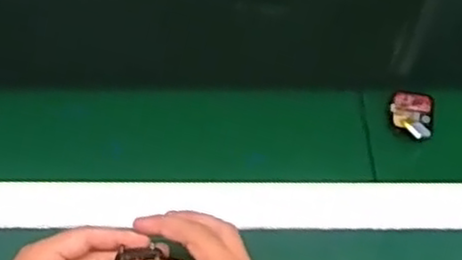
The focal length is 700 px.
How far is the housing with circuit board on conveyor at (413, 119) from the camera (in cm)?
61.4
